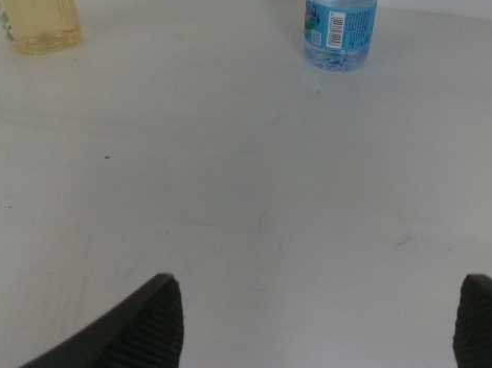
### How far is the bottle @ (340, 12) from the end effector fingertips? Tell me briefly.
366 mm in a straight line.

